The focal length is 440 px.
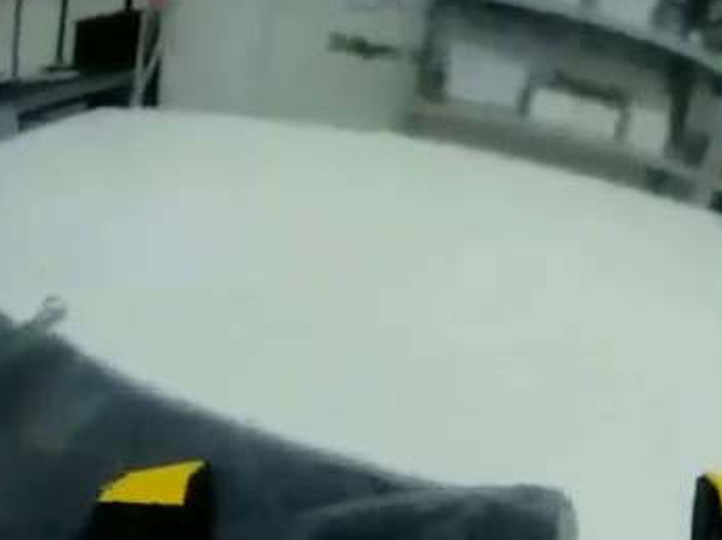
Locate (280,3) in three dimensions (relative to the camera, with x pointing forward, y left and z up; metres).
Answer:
(2.311, 0.552, 1.599)

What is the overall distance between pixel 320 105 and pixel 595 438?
8.595 feet

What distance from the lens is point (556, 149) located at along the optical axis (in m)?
2.267

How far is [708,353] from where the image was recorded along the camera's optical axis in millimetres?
293

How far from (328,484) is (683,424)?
229mm

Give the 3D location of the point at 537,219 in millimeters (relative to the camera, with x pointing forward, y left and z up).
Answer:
(534, -224, 65)

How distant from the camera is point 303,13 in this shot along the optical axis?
232.4cm

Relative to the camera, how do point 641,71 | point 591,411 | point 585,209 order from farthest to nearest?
point 641,71
point 585,209
point 591,411

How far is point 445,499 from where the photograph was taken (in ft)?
0.559

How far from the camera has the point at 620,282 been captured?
1.309ft

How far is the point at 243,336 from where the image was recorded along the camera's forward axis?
28.1 centimetres

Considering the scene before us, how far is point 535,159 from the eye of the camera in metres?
2.321

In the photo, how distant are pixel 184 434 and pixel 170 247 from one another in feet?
0.735

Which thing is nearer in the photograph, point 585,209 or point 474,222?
point 474,222

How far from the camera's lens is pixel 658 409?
236 mm

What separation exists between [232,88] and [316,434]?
2807mm

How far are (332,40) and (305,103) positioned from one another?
1.373 feet

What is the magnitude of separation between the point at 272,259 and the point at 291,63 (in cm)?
246.6

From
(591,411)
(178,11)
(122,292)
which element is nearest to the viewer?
(591,411)

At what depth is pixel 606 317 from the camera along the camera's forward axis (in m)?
0.338

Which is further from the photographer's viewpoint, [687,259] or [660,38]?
[660,38]

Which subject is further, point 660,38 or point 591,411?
point 660,38

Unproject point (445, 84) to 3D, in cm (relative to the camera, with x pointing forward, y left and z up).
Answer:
(217.0, -41.8, 98.6)
